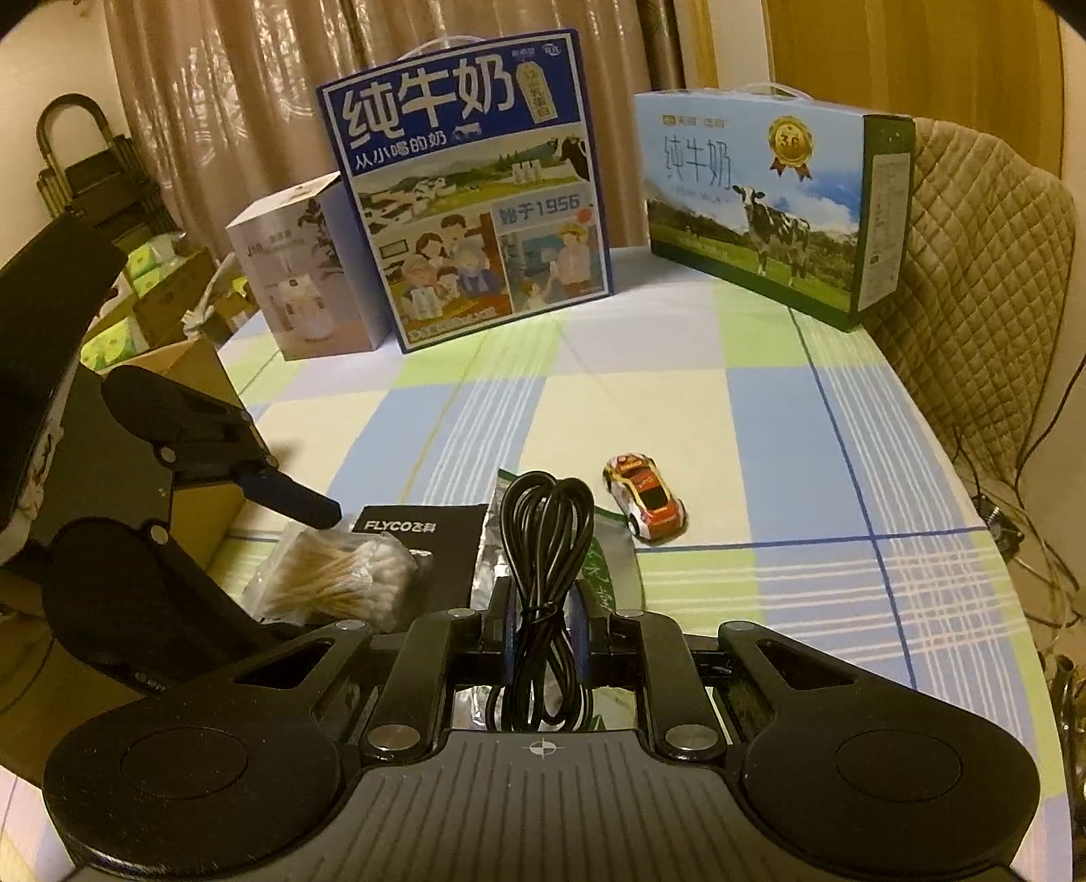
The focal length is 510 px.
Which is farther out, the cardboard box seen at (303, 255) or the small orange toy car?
the cardboard box
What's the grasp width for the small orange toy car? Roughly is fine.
29 millimetres
